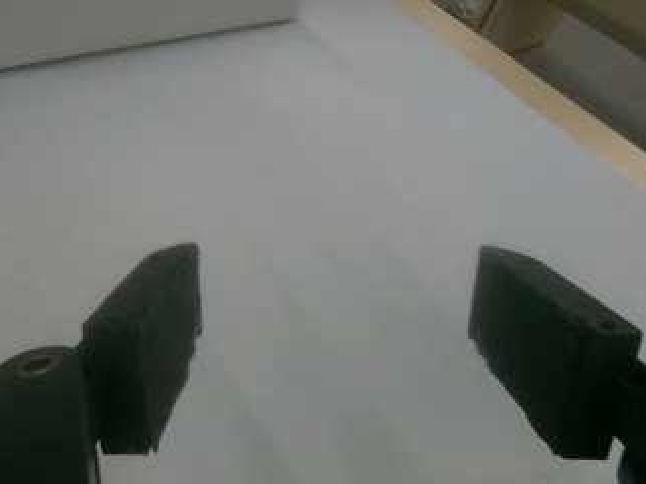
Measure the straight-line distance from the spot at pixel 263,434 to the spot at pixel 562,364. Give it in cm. Around 13.8 cm
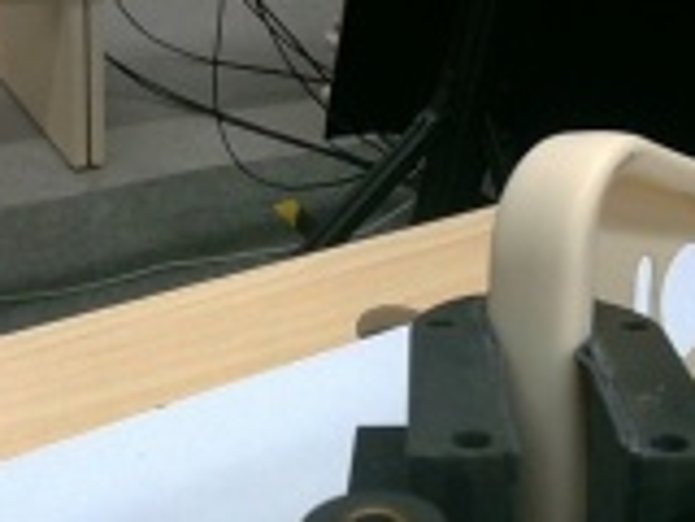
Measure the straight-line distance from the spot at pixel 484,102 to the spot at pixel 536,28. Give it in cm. Around 14.1 cm
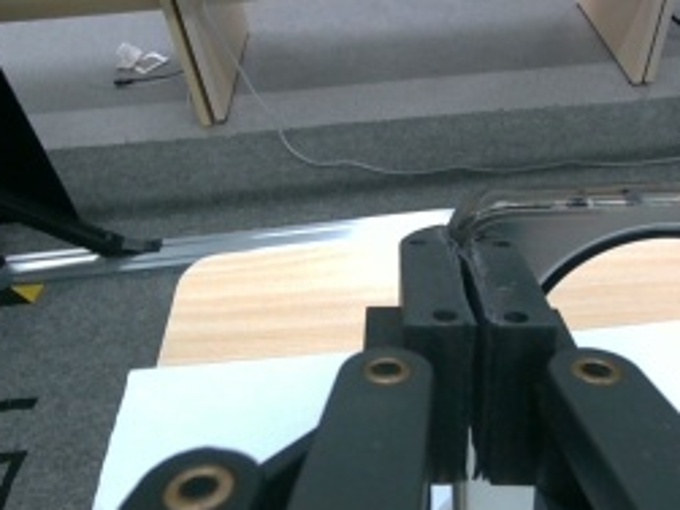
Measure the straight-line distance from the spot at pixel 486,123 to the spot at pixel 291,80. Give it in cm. Around 62.6 cm
